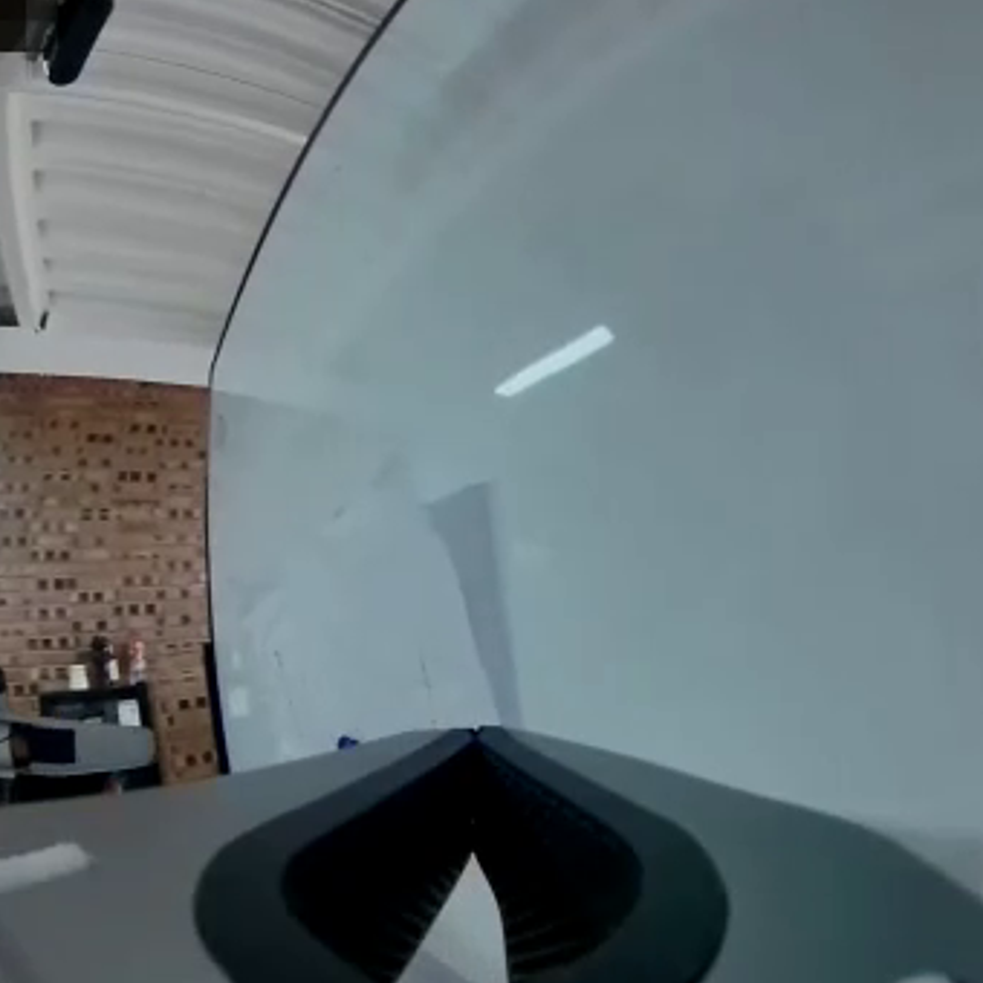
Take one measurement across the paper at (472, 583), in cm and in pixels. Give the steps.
True size ≈ 9.2 cm
Endpoints: (457, 490), (492, 701)
Apparent size = √((492 - 457)² + (701 - 490)²) = 214 px
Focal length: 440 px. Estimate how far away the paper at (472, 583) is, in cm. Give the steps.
Distance from the camera = focal length · true size / apparent size = 440 · 9.2 / 214 = 18.9 cm
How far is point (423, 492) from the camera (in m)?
0.21
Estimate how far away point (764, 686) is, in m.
0.10
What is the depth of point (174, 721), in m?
1.55
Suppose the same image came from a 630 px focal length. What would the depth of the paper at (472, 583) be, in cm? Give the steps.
Distance from the camera = focal length · true size / apparent size = 630 · 9.2 / 214 = 27.1 cm
